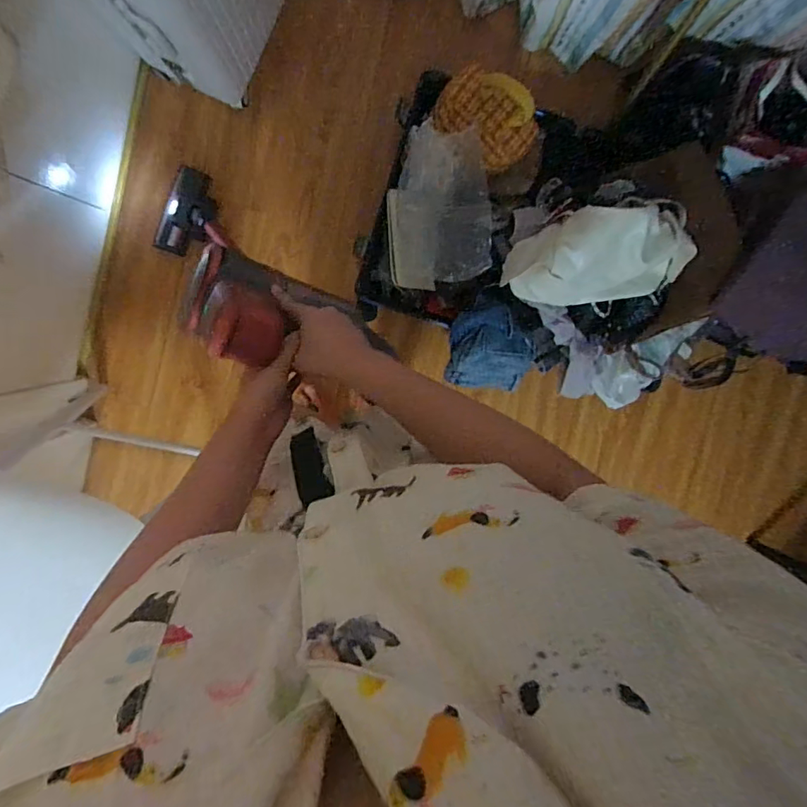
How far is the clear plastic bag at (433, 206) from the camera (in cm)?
114.9
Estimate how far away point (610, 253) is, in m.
0.931
